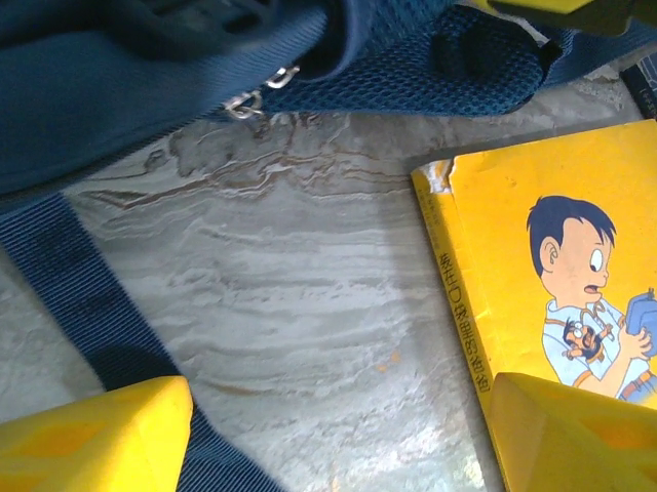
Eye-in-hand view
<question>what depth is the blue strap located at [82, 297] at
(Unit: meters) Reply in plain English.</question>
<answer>The distance between the lens and the blue strap located at [82, 297] is 0.137 meters.</answer>
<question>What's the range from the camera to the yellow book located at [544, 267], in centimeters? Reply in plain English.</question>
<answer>From where the picture was taken, the yellow book located at [544, 267] is about 17.7 centimeters away.</answer>
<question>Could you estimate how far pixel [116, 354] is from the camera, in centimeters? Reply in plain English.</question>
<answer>From the lens, pixel [116, 354] is about 13.7 centimeters away.</answer>
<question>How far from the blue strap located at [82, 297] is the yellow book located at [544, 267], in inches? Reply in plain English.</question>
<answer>Straight-line distance, the yellow book located at [544, 267] to the blue strap located at [82, 297]: 7.2 inches.</answer>
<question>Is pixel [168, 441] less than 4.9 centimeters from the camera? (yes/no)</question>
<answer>no</answer>
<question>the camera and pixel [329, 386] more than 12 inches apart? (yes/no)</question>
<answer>no</answer>
